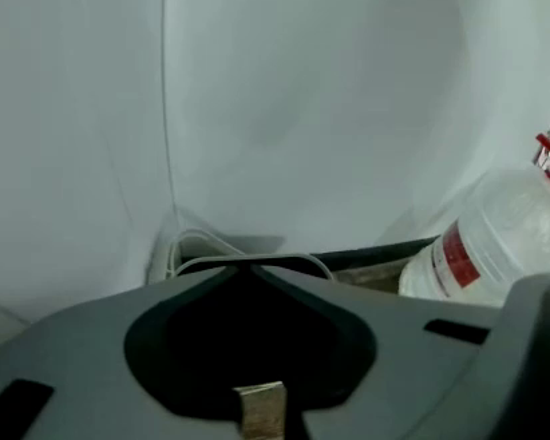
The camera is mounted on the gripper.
[request] How do the spot at column 337, row 258 and the spot at column 386, row 10 compare, which is closer to the camera? Tell me briefly.
[reply] The spot at column 386, row 10 is closest.
[request] Can you tell how far the spot at column 182, row 201 is from the camera? No need to be exact. Tell me briefly.
[reply] Depth: 242 mm.
[request] Calculate the distance from the spot at column 261, row 22 to the spot at column 307, row 99. No need to be exact. Tell me briefly.
[reply] It's about 84 mm.
[request] distance from camera to the spot at column 233, row 155? No need to be exact. Tell me briefly.
[reply] That's 207 mm.
